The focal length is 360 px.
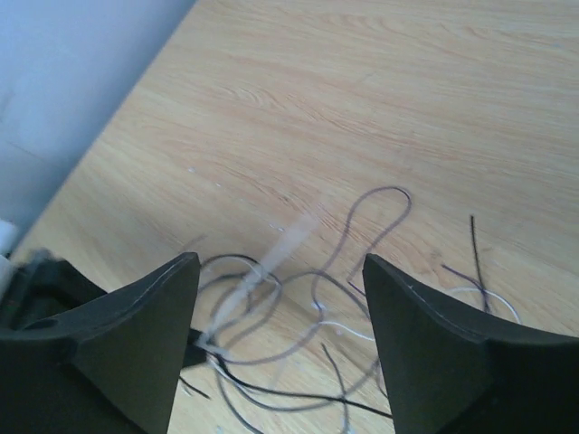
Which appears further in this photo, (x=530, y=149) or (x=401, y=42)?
(x=401, y=42)

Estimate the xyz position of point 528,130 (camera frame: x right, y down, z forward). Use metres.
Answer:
(0.242, -0.090, 0.358)

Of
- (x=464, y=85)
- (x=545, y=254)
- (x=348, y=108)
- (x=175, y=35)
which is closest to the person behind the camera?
(x=545, y=254)

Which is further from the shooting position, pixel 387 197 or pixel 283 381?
pixel 387 197

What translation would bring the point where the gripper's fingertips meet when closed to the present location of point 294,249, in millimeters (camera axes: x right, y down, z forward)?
(9, 17, 271)

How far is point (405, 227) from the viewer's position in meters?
0.374

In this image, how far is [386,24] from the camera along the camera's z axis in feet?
1.614

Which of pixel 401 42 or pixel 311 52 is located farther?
pixel 311 52

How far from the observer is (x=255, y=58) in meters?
0.584

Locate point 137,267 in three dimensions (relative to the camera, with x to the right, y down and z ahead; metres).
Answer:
(-0.224, 0.070, 0.515)

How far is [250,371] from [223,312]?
77mm

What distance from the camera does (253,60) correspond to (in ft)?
1.918

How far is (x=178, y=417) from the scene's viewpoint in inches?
15.67

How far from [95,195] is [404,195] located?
0.530 meters

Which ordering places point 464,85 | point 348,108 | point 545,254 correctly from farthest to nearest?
point 348,108, point 464,85, point 545,254

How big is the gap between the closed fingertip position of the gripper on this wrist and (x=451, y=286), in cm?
24.7

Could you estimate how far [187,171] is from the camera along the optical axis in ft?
1.799

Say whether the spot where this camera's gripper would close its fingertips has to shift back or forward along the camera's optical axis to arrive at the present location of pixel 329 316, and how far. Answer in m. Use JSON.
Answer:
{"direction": "forward", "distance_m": 0.222}

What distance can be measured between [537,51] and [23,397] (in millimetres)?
502

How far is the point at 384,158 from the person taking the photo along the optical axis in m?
0.415

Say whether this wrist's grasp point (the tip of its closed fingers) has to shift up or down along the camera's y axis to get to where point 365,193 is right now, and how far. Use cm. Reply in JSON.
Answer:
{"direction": "up", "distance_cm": 4.8}

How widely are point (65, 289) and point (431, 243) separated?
313 mm

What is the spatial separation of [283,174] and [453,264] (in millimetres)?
234

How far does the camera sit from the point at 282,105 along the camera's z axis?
1.697 feet

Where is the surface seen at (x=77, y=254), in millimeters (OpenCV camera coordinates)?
(-356, 59, 586)

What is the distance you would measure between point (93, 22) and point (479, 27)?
2.186 feet

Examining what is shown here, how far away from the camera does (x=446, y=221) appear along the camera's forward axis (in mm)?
359
